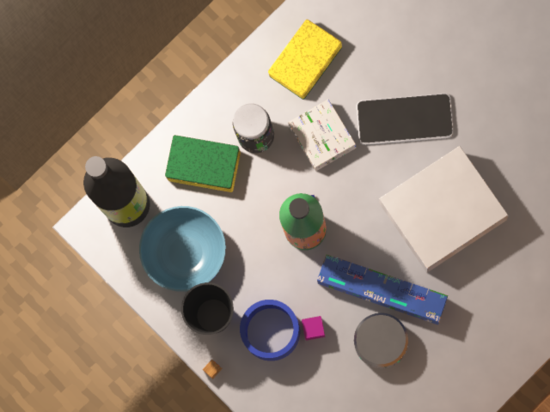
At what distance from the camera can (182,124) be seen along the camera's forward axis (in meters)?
2.86

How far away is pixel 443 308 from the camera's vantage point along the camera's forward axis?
2765 millimetres

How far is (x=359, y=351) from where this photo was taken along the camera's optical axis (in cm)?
273.8

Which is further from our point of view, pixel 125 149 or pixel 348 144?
pixel 125 149

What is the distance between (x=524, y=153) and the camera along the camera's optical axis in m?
2.81

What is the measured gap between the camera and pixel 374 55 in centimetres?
286.0

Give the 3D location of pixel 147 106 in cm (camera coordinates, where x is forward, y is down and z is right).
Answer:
(350.9, -20.0, -25.5)

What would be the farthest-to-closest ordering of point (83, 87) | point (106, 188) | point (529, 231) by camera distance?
1. point (83, 87)
2. point (529, 231)
3. point (106, 188)

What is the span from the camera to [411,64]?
285.3 centimetres

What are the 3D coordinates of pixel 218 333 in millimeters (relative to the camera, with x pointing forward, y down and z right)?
(2794, 203, -90)

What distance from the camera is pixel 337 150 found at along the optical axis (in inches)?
110.44

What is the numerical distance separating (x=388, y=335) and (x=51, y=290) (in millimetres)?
945

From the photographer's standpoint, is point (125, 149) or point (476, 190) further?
point (125, 149)

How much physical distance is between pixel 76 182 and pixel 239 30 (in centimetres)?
44.6

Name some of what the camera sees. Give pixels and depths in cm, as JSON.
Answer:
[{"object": "bowl", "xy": [181, 248], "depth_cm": 281.9}, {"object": "box", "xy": [443, 209], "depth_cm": 275.7}]

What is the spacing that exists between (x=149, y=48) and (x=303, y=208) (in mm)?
937

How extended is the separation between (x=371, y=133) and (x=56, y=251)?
893 mm

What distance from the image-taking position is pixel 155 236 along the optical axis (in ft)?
9.22
